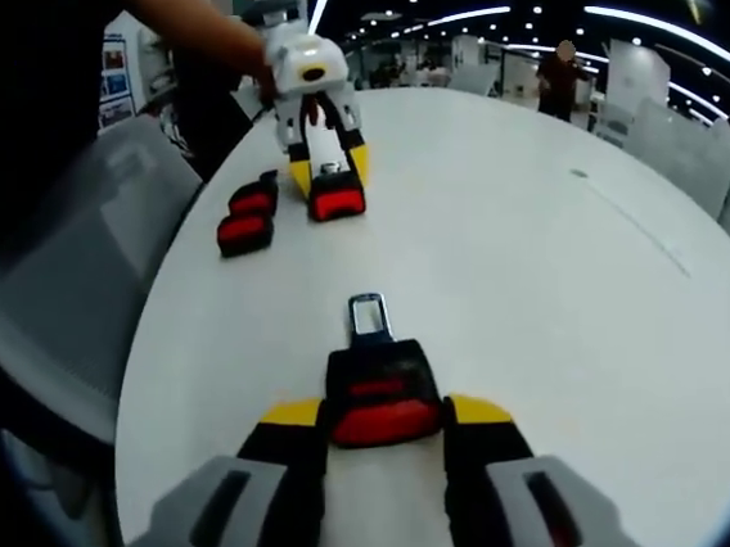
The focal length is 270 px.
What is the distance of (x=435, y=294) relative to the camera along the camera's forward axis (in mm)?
177

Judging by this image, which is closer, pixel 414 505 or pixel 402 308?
pixel 414 505

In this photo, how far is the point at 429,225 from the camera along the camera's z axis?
23.8cm

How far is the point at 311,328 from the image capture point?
0.17 m

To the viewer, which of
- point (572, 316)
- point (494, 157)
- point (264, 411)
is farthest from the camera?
point (494, 157)

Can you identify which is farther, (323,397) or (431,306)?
(431,306)

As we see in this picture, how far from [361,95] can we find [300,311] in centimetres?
133.2

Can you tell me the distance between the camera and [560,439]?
0.307 feet

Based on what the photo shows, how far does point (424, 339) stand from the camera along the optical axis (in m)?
0.15

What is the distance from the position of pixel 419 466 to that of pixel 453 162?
0.37m

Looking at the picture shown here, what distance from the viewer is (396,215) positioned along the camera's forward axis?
254mm

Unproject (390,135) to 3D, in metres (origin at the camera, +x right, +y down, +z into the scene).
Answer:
(0.047, -0.269, 0.479)

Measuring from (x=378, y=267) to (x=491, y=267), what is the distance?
8.7cm

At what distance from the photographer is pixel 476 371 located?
0.437ft

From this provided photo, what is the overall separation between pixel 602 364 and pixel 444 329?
0.378 ft

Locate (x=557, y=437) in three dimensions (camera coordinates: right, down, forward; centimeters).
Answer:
(9.9, 8.5, 9.5)

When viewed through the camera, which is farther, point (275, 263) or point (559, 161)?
point (559, 161)

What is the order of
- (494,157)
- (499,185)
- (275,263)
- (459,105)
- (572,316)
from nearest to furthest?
(572,316), (275,263), (499,185), (494,157), (459,105)

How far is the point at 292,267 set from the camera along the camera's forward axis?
0.21m

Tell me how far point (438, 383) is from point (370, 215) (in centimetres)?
17.3

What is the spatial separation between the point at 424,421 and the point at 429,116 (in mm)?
718

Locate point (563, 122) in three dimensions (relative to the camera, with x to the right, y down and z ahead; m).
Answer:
(0.752, -0.590, 0.713)

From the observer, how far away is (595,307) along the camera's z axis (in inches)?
5.93
